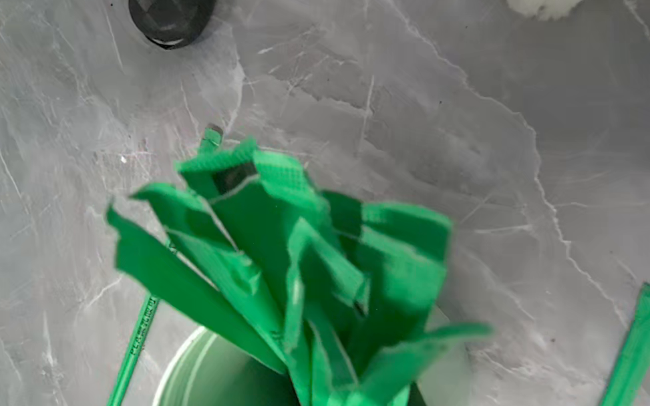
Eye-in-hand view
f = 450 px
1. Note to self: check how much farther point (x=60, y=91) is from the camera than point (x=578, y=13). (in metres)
0.114 m
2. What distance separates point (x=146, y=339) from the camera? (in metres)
0.327 m
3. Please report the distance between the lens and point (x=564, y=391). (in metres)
0.244 m
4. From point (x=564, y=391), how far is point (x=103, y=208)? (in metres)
0.340 m
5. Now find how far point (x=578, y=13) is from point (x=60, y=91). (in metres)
0.382 m
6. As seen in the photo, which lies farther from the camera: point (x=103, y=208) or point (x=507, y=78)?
Point (x=103, y=208)
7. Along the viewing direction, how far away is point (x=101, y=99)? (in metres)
0.369 m
